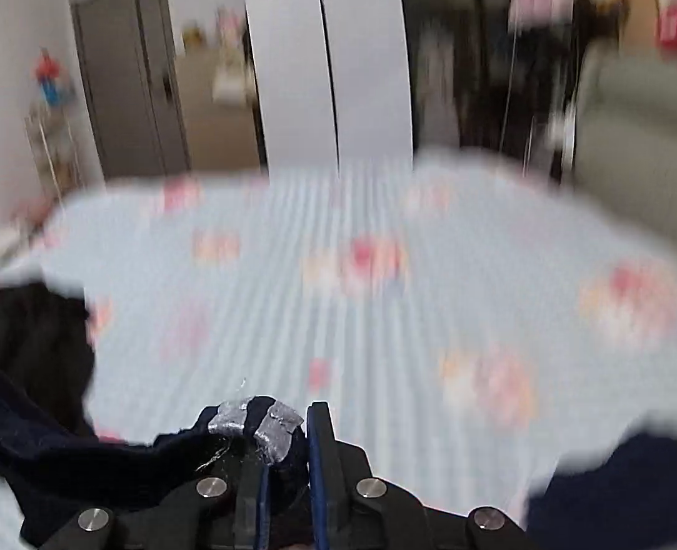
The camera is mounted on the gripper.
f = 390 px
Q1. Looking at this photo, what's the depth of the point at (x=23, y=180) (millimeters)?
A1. Estimated at 1918 millimeters.

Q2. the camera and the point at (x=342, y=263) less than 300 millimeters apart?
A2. no

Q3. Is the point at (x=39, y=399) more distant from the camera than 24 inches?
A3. no

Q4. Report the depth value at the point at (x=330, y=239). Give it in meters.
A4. About 0.842 meters from the camera.

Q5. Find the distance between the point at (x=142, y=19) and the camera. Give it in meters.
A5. It's roughly 1.917 meters from the lens.

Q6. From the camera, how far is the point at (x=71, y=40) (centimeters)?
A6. About 202.4 centimeters.

